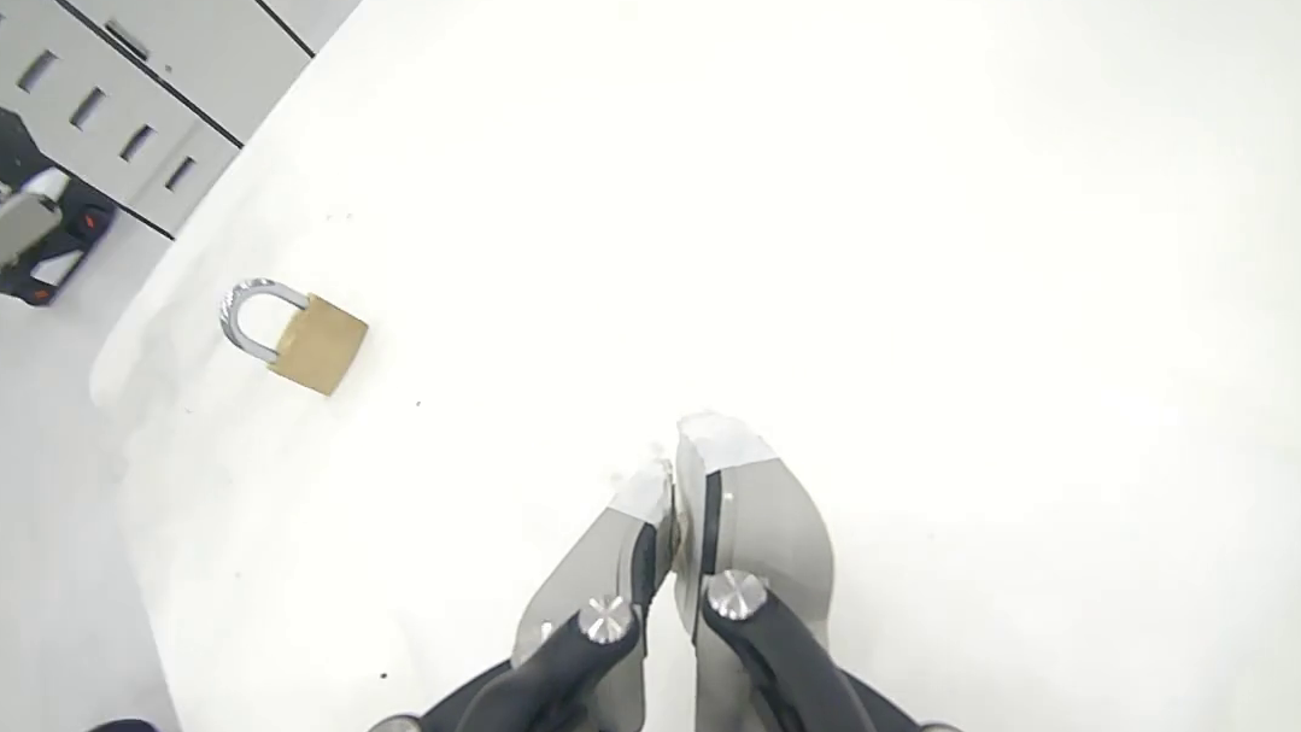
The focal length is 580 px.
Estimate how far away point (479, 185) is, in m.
0.302
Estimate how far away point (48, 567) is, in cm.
147.5
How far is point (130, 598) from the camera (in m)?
1.292
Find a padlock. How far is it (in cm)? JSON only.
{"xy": [318, 344], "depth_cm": 29.0}
